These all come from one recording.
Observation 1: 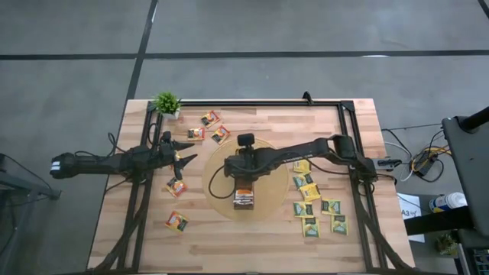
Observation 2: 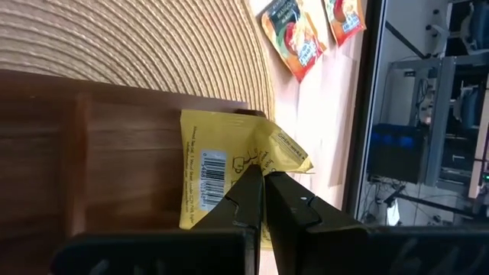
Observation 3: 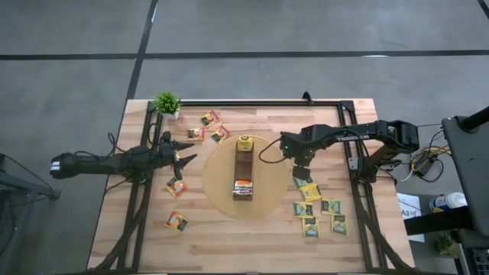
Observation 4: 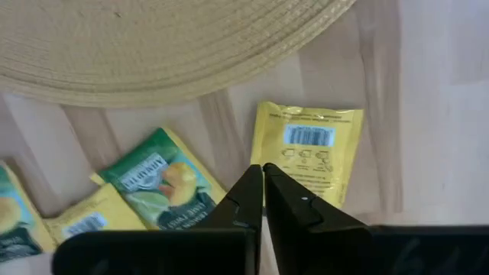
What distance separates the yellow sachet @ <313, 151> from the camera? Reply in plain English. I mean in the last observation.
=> I'd say 0.17 metres.
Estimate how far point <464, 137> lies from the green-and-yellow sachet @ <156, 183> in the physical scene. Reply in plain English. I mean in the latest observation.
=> Just about 0.22 metres.
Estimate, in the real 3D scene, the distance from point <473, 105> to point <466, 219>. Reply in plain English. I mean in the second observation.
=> That's roughly 1.23 metres.
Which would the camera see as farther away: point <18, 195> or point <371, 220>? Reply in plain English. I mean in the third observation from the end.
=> It would be point <371, 220>.
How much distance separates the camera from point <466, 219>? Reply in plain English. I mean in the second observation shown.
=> Close to 2.55 metres.
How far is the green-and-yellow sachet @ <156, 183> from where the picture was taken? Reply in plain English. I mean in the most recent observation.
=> I'd say 0.18 metres.
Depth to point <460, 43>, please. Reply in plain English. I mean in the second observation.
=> I'd say 3.16 metres.
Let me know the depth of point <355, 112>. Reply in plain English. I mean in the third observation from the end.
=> Roughly 0.35 metres.
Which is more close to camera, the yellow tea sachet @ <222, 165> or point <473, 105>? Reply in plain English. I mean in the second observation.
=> I'd say the yellow tea sachet @ <222, 165>.
